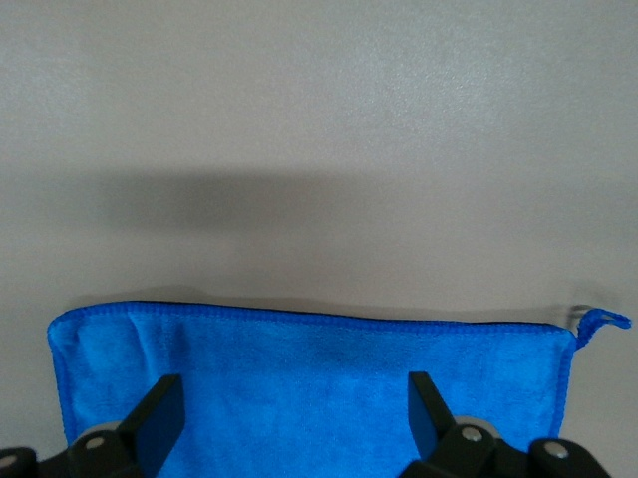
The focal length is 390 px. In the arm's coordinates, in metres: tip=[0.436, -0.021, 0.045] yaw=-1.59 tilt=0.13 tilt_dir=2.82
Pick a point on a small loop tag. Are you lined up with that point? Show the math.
Small loop tag: at (598, 321)
Spot straight below the gripper: (304, 324)
Error right in the image ~ 0.158 m
Error up in the image ~ 0.004 m
Image right, in the arm's axes = (cos(yaw), sin(yaw)) = (cos(-1.59), sin(-1.59)) = (-0.019, -1.000)
Image up, in the arm's axes = (-sin(yaw), cos(yaw)) = (1.000, -0.019)
Move = error right * image right + error up * image up = 0.158 * (-0.019, -1.000) + 0.004 * (1.000, -0.019) = (0.001, -0.158) m
Target = tip + move = (0.436, -0.021) + (0.001, -0.158) = (0.437, -0.179) m
Length of the move = sqrt(0.001**2 + (-0.158)**2) = 0.158 m
Lined up (within 0.02 m)? 0.158 >= 0.02, so no
